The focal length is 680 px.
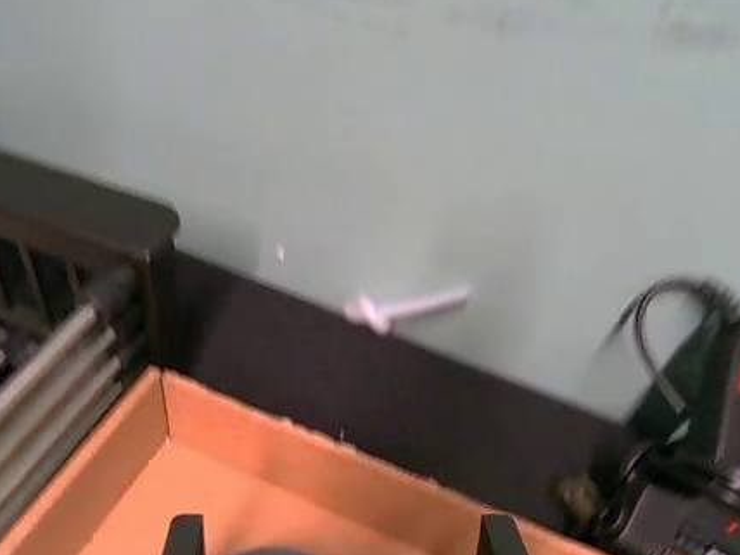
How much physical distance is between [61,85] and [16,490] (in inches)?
8.94

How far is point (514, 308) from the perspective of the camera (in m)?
0.32

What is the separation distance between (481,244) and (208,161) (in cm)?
14.2

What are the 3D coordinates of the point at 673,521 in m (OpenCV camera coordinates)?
(0.103, 0.083, 0.232)

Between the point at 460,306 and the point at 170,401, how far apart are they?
0.14 metres

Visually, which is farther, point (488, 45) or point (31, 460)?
point (488, 45)

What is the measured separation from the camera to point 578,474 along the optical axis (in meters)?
0.29

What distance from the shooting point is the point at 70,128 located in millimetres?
368

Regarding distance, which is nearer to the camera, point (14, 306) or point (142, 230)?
point (142, 230)

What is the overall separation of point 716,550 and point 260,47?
0.26 m

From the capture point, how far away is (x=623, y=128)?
255 mm

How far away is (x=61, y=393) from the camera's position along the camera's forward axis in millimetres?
217

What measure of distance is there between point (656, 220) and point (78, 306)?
21.5 cm

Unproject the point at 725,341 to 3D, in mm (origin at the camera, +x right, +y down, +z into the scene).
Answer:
(132, 24, 261)

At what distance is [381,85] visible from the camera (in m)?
0.28

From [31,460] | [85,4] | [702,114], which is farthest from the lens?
[85,4]

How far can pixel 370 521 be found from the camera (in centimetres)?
25.6

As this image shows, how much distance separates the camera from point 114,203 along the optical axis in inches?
10.03

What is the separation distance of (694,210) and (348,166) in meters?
0.14

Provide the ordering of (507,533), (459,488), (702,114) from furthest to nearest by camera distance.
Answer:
(459,488) → (702,114) → (507,533)

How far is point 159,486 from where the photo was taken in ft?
0.85

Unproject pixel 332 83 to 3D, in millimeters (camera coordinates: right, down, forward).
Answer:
(-16, -80, 290)

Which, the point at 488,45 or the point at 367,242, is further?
the point at 367,242
